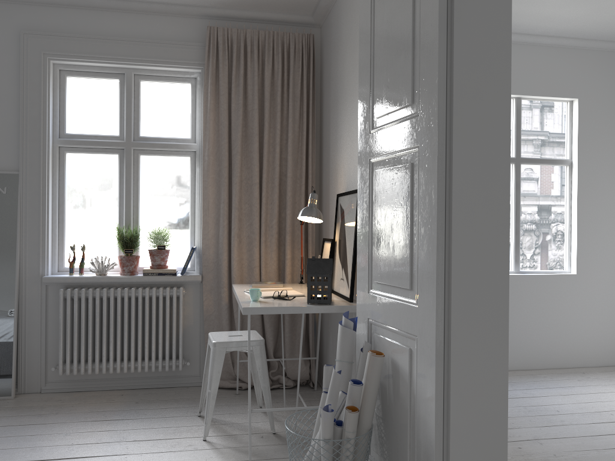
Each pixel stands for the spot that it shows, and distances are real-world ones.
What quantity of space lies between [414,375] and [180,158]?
2680mm

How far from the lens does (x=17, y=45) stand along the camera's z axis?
3731mm

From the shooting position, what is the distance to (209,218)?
388 cm

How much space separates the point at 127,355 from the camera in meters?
3.75

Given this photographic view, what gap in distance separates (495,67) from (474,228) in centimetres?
59

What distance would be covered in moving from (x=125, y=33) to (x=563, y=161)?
3.71 meters

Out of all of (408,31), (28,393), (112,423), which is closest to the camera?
(408,31)

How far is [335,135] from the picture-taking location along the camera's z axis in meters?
3.63

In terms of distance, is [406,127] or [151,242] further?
[151,242]

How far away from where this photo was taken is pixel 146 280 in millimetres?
3808

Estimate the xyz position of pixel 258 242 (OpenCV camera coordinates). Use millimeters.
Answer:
(-359, 104, 3902)

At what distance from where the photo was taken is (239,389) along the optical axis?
386cm

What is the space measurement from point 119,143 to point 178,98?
554 mm

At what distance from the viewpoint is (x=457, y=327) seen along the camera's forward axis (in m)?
1.90

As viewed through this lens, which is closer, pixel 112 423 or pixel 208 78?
pixel 112 423

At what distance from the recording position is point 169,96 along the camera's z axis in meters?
4.04

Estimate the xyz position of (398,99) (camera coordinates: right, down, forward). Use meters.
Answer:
(0.37, -0.52, 2.15)

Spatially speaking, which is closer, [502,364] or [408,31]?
[502,364]

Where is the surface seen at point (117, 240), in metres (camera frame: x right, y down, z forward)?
(-1.37, 0.09, 3.85)

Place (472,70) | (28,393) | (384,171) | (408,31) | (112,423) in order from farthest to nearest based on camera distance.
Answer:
(28,393) → (112,423) → (384,171) → (408,31) → (472,70)

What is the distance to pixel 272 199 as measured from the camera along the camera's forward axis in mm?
3955

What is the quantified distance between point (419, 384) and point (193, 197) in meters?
2.56

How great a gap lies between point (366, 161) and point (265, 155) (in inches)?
64.0
